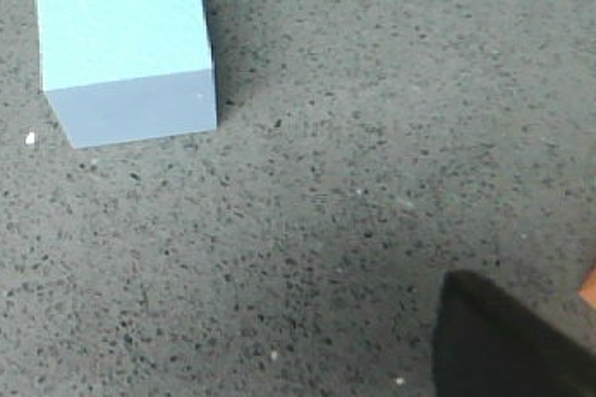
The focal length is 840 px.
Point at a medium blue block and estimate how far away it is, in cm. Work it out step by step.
Position in the image: (124, 45)
Opposite edges: (41, 47), (204, 25)
Span in pixels = √((204 - 41)² + (47 - 25)²) = 164 px
True span ≈ 5.8 cm
Depth = focal length × true span / span in pixels = 840 × 5.8 / 164 = 29.7 cm
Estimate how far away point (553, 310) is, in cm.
31.0
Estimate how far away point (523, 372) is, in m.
0.091
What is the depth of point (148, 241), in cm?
33.1
